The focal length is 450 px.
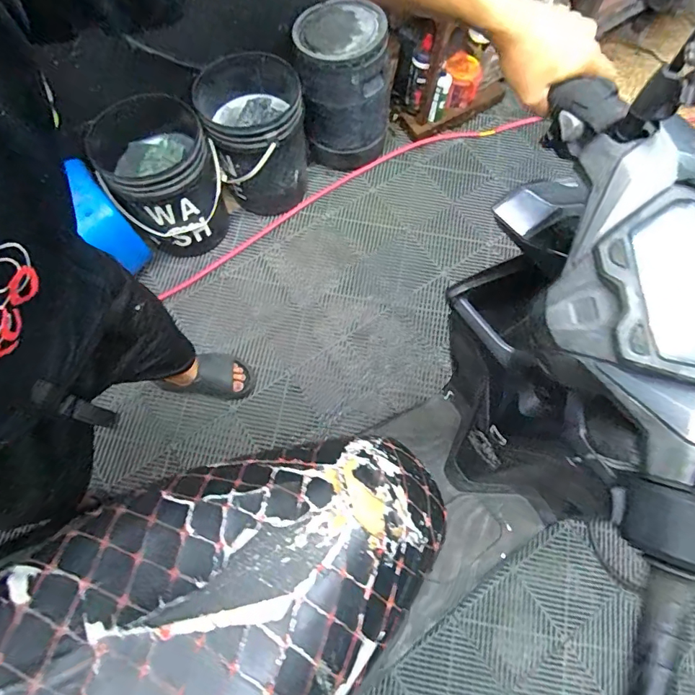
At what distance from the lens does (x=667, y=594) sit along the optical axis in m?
0.332

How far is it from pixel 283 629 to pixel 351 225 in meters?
1.295

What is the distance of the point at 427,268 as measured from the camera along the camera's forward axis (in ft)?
4.905

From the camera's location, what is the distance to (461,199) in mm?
1567

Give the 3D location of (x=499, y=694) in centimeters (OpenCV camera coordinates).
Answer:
(37.3, 85.3, 110.9)

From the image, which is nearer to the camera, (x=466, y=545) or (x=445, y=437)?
(x=466, y=545)

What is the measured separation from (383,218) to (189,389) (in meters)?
0.850

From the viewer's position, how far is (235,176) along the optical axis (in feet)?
4.509

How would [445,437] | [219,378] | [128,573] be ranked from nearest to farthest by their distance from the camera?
1. [128,573]
2. [445,437]
3. [219,378]

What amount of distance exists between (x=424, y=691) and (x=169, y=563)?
947 mm

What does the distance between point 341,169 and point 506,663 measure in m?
1.540

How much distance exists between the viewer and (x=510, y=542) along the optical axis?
96.7 cm

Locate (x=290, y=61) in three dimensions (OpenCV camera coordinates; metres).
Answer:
(-0.165, -0.824, 1.301)

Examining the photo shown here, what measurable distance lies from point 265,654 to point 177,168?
3.873 ft

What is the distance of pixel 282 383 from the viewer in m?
1.355

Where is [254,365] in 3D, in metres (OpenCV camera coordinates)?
(-0.280, 0.056, 1.364)

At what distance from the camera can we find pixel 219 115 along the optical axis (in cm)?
136.5

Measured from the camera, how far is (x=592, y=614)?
116.0cm

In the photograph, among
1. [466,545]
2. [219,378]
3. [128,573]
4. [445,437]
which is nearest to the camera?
[128,573]

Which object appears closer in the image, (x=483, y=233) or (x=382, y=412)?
(x=382, y=412)

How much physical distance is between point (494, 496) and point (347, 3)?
1.400 meters

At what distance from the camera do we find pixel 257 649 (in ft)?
1.538

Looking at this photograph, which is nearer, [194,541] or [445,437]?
[194,541]
